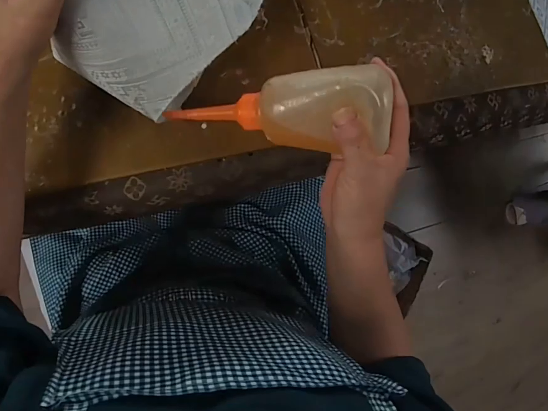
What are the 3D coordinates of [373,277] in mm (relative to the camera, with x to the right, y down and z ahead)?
(93, 65, 336)

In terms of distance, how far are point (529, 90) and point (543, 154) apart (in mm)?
1052

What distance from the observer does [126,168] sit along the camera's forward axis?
0.34 metres

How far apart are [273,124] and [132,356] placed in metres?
0.20

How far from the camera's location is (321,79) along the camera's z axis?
0.27m

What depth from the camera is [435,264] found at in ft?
4.01

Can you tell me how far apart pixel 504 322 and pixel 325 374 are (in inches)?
50.20

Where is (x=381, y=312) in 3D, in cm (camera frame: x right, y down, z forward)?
(10.5, 10.0, 34.4)

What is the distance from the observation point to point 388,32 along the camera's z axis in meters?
0.38

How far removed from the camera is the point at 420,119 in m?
0.40

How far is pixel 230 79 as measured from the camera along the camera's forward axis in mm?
354

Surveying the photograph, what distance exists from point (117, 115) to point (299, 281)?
330mm

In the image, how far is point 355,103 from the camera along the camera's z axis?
266 mm

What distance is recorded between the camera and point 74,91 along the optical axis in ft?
1.06

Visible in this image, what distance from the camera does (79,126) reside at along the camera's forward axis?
12.77 inches

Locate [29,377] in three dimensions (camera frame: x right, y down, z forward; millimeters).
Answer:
(-152, 118, 192)
